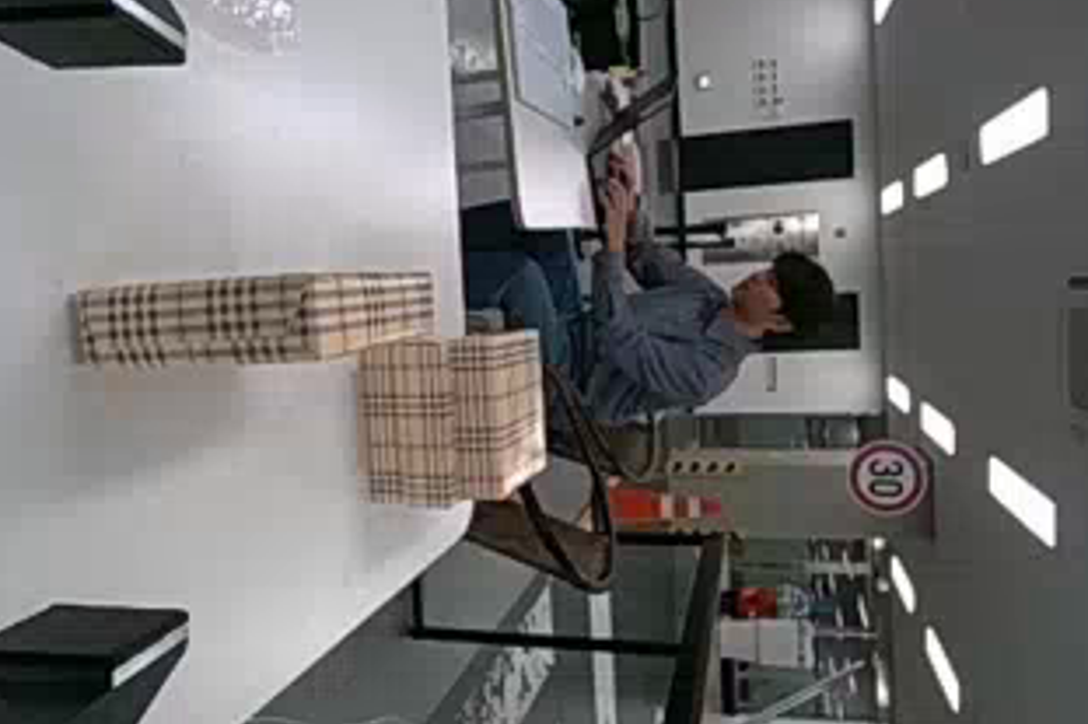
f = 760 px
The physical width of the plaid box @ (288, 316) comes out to 1 inch.
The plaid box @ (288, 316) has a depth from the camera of 10 inches.
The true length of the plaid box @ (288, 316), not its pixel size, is 5 inches.
